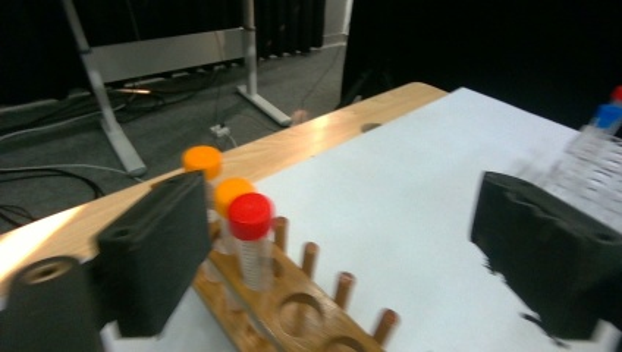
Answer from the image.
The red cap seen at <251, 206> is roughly 1.8 cm across.
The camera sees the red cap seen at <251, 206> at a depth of 14.2 cm.
